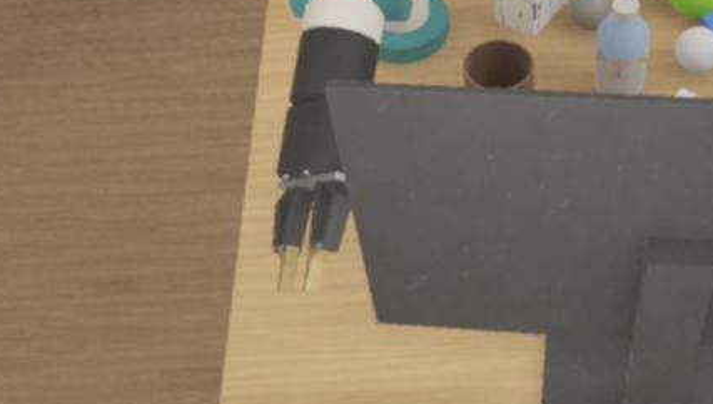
- 100 centimeters: is the monitor @ (657, 227) farther than that from the camera?
- Nope
- Estimate the distance from the camera to the bottle @ (621, 49). A rough figure will do. Tell me briefly.
- Close to 121 centimeters.
- Checking: how far is the spot at (500, 54) from my camera right now? A rough figure will do. Tell me briefly.
- About 128 centimeters from the camera.
